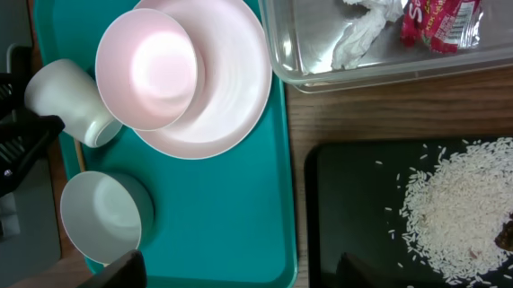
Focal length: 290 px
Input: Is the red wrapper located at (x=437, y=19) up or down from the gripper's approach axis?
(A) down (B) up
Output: B
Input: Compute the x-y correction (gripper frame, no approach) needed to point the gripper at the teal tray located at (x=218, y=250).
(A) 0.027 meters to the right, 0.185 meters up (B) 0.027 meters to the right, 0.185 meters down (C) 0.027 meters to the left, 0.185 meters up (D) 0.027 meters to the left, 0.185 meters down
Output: D
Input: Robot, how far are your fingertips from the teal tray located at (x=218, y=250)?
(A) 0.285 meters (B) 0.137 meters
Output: A
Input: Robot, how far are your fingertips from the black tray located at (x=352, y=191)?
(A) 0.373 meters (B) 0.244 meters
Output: B
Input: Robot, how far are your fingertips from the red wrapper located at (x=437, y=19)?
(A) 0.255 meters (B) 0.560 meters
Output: A
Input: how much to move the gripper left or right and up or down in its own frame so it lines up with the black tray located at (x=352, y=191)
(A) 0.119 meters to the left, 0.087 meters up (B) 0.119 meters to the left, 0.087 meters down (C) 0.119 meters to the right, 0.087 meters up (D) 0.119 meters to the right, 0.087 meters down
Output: D
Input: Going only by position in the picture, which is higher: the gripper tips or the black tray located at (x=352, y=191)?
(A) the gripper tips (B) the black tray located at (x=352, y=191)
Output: B
